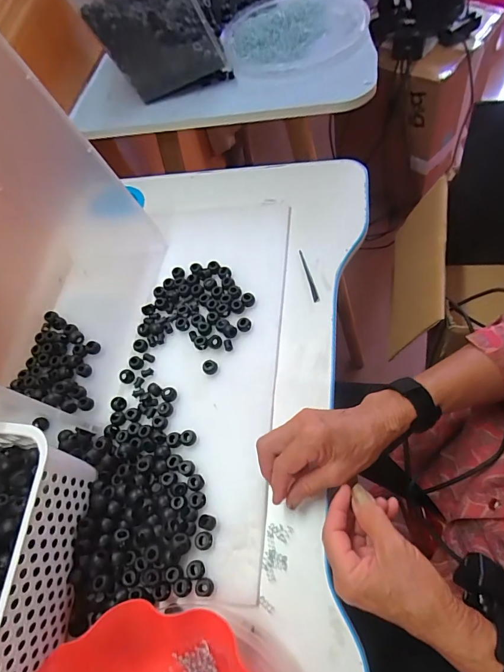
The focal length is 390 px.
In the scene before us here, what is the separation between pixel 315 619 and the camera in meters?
0.327

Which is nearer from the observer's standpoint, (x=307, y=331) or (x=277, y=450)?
(x=277, y=450)

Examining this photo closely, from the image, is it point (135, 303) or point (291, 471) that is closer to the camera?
point (291, 471)

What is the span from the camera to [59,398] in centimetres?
48.2

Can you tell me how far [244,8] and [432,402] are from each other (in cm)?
78.8

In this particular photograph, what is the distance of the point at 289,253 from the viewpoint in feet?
1.841

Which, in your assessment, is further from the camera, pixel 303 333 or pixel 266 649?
pixel 303 333

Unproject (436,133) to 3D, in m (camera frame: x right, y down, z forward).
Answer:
(0.505, -0.536, 1.095)

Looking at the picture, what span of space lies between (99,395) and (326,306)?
30.7 cm

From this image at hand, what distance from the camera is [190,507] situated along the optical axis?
0.388m

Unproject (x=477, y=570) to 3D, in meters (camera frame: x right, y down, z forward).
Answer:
(0.191, 0.199, 0.285)

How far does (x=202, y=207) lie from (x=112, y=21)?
0.847 feet

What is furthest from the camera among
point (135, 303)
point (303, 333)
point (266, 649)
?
point (135, 303)

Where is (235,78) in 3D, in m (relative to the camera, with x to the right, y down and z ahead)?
(-0.021, -0.394, 0.682)

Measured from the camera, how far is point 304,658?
311 millimetres

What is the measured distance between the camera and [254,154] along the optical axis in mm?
1491

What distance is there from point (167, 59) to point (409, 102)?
69.6 centimetres

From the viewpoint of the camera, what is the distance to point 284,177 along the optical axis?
2.105ft

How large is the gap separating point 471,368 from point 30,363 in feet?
1.753

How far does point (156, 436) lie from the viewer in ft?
1.441

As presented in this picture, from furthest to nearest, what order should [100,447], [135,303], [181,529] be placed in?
[135,303], [100,447], [181,529]

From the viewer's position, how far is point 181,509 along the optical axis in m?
0.389

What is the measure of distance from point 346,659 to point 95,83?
94.6 centimetres
